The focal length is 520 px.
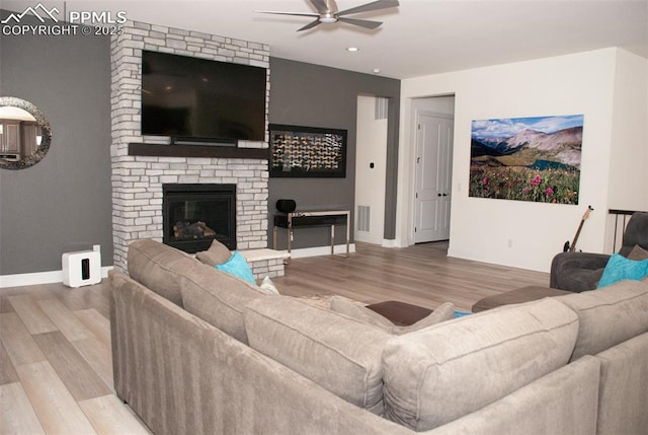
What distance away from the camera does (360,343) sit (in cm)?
139

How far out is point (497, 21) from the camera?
17.1ft

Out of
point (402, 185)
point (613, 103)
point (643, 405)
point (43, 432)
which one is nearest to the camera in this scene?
point (643, 405)

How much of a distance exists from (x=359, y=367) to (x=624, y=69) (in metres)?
6.54

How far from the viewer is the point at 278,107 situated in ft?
23.6

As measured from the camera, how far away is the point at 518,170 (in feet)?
23.5

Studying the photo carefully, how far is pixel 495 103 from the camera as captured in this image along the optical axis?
7344mm

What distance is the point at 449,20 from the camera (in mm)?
5172

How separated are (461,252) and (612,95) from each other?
2964 mm

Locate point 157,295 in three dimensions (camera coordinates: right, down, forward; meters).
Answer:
(-0.76, 0.36, 2.37)

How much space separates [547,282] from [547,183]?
56.3 inches

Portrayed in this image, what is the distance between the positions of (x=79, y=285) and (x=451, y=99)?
6.85m

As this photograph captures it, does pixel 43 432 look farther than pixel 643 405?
Yes

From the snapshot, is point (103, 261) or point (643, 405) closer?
point (643, 405)

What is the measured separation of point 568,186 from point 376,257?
9.24ft

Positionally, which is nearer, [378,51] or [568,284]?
[568,284]

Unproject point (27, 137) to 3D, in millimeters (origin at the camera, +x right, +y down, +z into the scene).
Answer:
(-3071, -829, 5355)

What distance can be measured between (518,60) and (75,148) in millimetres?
5670

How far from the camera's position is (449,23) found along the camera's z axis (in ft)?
17.3

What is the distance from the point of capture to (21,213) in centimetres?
542

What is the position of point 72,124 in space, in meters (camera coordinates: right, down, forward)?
(-2.74, -1.02, 5.63)

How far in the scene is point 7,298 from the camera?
494 centimetres

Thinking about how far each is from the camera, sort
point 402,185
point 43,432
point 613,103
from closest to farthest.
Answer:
point 43,432 < point 613,103 < point 402,185
